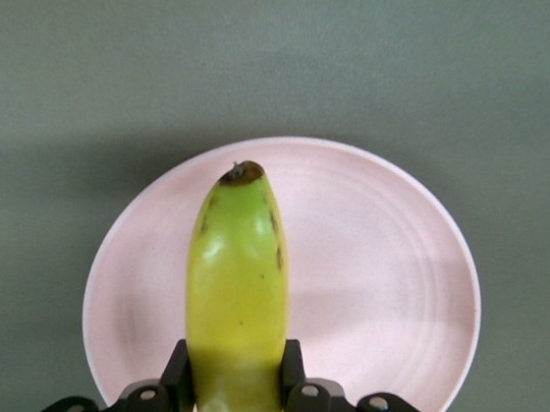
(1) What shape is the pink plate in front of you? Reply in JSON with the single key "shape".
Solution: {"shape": "round"}
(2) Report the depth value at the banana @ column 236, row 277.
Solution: Somewhere near 12 centimeters.
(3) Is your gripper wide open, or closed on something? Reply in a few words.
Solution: Closed on something
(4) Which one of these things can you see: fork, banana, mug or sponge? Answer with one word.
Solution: Banana
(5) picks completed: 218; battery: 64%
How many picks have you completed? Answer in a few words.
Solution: 218 picks
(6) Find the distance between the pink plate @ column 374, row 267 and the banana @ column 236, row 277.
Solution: The distance is about 11 centimeters.
